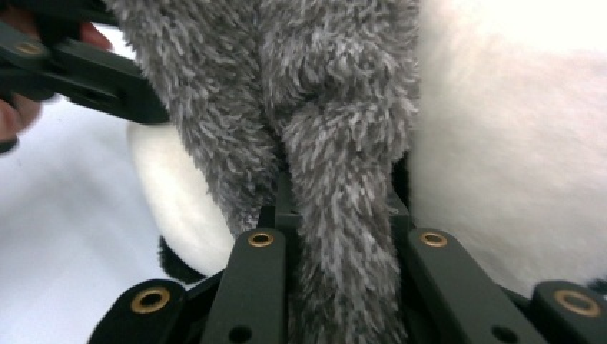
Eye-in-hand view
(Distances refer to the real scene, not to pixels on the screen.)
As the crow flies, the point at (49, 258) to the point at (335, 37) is twenty-seven centimetres.
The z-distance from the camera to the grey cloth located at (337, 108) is seven centimetres.
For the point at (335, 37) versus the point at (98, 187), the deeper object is the point at (98, 187).
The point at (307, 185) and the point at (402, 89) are three centimetres apart.
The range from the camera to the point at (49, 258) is twenty-three centimetres.
